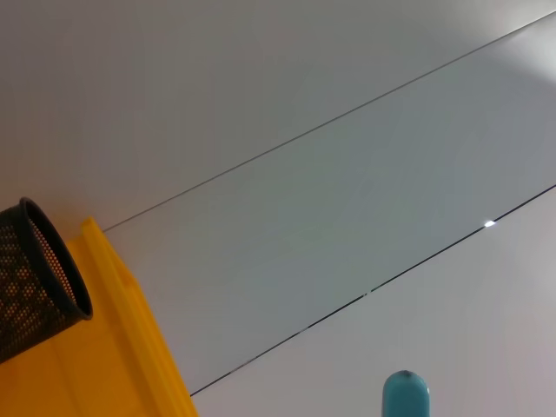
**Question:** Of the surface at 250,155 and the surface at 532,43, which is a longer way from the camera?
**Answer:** surface at 532,43

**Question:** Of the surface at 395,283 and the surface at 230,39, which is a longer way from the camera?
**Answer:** surface at 395,283

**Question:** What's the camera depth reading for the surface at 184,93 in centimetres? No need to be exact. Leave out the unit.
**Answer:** 44

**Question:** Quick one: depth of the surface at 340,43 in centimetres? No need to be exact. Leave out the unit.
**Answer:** 48

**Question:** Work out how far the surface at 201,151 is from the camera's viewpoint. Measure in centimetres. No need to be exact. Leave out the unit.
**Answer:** 49

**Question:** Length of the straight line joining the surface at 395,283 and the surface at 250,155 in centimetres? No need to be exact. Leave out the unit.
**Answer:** 46

